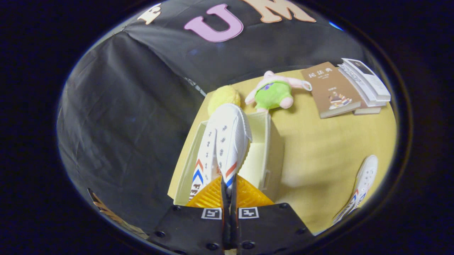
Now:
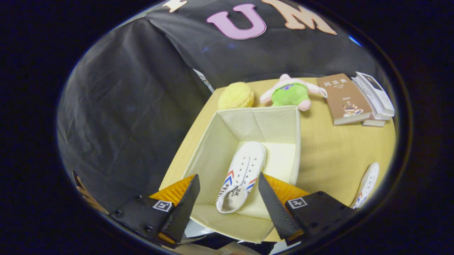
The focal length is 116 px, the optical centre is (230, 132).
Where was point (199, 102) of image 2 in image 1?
[193, 109]
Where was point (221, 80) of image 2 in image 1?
[211, 83]
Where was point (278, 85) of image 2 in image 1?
[259, 85]
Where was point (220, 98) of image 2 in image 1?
[209, 105]
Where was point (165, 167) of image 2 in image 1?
[171, 173]
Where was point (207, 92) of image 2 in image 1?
[200, 98]
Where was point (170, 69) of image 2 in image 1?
[159, 81]
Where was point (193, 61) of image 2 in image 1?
[180, 70]
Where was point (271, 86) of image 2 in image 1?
[255, 86]
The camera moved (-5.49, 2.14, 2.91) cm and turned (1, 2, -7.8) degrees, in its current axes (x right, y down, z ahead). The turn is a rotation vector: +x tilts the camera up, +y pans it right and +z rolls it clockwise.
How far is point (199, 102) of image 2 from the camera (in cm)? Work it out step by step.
Same point in image 1: (193, 109)
Lens distortion: too large to triangulate
Depth ~ 88.6 cm
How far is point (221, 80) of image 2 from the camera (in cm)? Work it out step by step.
Same point in image 1: (211, 83)
Lens distortion: too large to triangulate
Depth ~ 79.4 cm
